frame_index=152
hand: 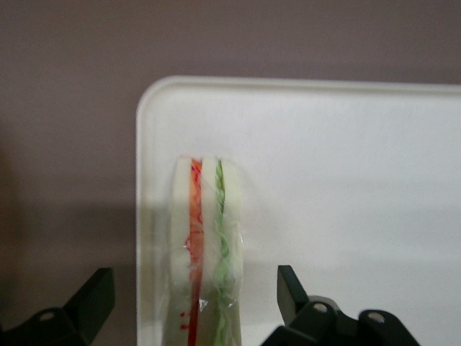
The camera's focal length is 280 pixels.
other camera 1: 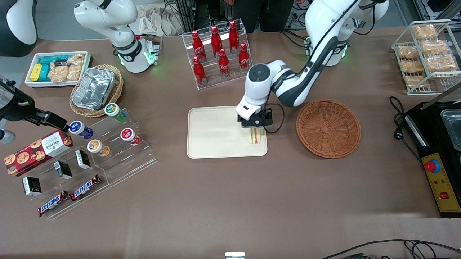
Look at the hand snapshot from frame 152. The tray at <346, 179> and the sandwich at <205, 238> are 132 mm apart.
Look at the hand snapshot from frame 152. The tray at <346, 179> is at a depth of 242 mm.
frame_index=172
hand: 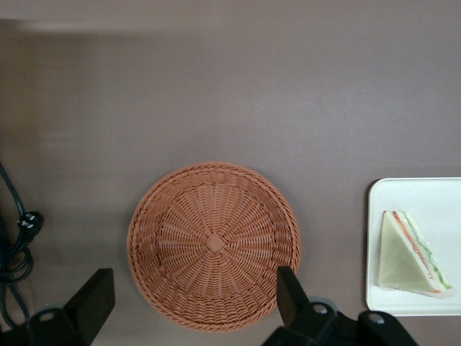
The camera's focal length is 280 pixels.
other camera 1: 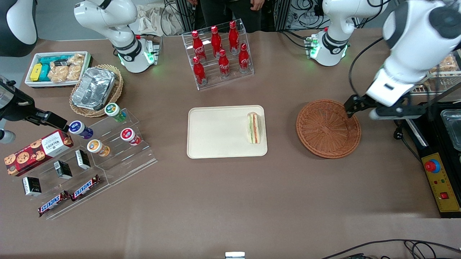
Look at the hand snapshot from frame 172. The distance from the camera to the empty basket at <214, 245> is 512 mm.
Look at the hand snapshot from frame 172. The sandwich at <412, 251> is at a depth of 489 mm.
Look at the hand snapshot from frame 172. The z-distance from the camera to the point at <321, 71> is 511 mm.
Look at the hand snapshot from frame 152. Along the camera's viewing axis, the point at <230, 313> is 193 mm out.
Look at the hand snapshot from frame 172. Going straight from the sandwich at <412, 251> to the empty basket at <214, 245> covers 351 mm.
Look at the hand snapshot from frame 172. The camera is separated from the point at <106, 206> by 521 mm.
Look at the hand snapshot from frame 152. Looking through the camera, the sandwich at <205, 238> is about 199 mm away.
